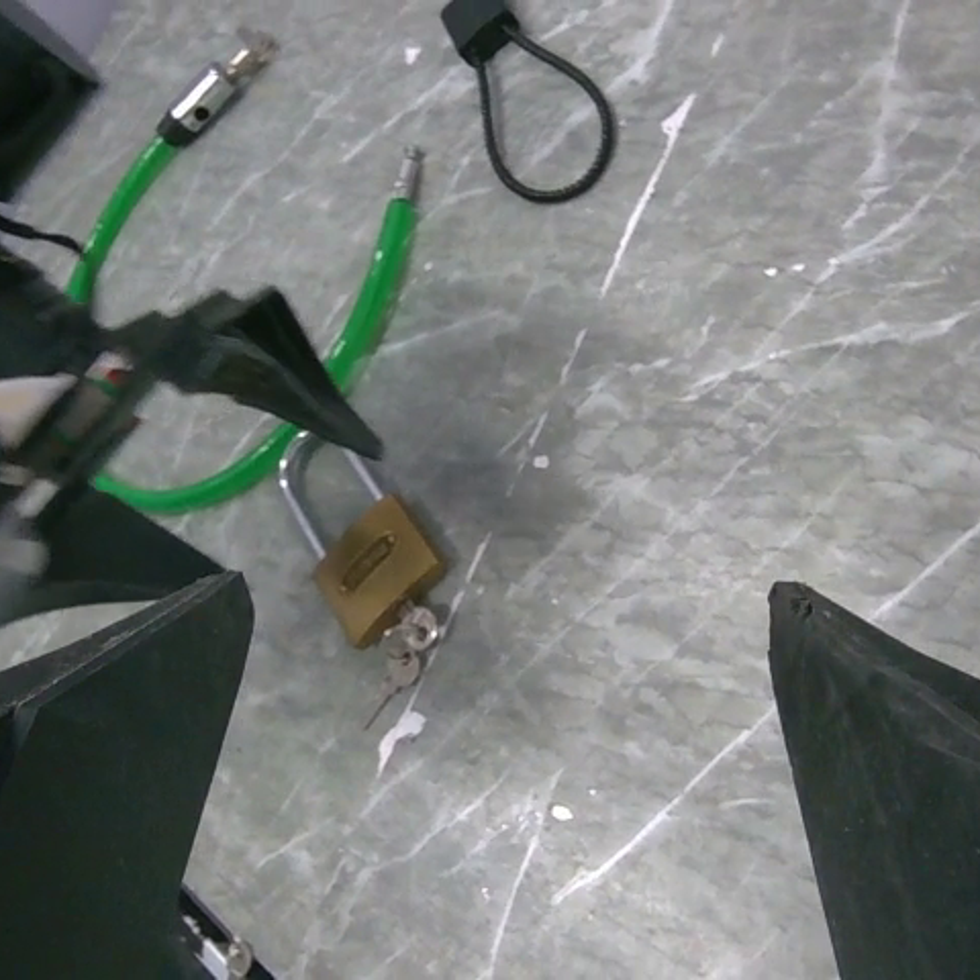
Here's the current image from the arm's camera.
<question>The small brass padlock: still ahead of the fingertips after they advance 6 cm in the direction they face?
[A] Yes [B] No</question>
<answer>A</answer>
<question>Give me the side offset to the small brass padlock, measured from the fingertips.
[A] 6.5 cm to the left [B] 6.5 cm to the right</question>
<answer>A</answer>
